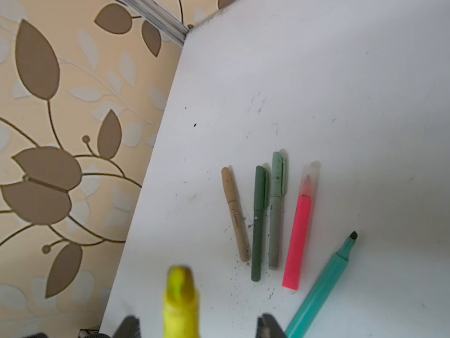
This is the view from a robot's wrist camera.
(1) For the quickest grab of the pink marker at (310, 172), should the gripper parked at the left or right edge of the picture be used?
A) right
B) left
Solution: A
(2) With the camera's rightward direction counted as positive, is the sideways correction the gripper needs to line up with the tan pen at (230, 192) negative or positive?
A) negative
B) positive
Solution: B
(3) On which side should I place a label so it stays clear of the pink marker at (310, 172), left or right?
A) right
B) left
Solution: B
